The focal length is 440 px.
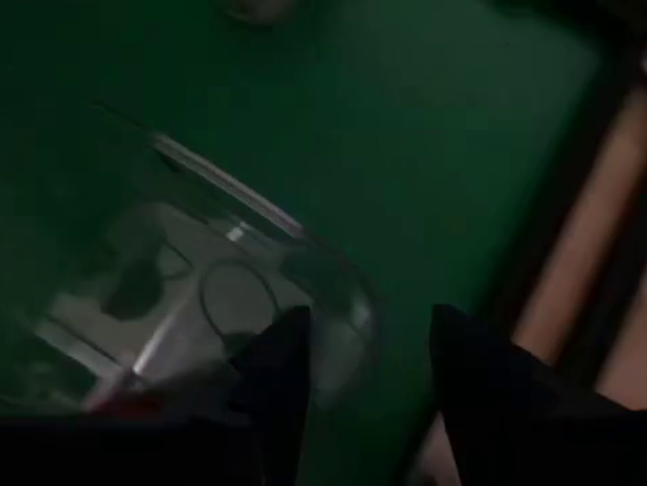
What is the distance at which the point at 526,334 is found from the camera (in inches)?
10.14

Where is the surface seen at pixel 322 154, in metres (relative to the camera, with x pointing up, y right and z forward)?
(0.057, -0.001, 0.282)

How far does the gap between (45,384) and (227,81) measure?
216mm

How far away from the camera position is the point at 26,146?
27.5cm

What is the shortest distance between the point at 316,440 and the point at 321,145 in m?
0.18

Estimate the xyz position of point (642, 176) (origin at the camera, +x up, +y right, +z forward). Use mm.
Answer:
(42, 201, 277)

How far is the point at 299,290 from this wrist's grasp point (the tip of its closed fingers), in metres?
0.16

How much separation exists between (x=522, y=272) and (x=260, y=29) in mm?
233

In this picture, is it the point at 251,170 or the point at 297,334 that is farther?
the point at 251,170

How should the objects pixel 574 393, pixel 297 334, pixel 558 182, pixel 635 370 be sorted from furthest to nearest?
pixel 558 182 > pixel 635 370 > pixel 297 334 > pixel 574 393

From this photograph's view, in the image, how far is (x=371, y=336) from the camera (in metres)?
0.26

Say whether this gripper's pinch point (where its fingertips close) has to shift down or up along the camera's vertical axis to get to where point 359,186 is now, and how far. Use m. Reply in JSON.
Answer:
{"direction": "up", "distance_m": 0.054}

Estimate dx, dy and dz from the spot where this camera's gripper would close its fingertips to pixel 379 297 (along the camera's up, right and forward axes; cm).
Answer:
(-1.4, 2.5, 15.7)

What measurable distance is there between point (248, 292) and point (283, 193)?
0.07 meters

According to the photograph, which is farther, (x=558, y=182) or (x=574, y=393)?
(x=558, y=182)

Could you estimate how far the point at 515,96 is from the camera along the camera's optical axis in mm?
294

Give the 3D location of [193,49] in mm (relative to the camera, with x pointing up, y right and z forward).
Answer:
(130, -87, 292)

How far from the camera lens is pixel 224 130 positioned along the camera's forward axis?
11.13 inches

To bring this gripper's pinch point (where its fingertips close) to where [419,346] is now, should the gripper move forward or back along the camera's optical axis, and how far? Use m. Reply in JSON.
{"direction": "forward", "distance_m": 0.153}

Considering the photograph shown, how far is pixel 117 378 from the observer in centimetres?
25.1

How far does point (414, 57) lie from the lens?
0.974ft

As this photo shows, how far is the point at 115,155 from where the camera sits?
0.28 m

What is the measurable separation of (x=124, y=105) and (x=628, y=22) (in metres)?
0.34

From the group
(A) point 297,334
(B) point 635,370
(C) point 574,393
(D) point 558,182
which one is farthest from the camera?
(D) point 558,182

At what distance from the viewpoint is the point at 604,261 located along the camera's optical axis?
0.27 m

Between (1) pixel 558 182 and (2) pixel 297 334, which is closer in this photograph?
(2) pixel 297 334

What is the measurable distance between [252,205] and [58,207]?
12.1 cm
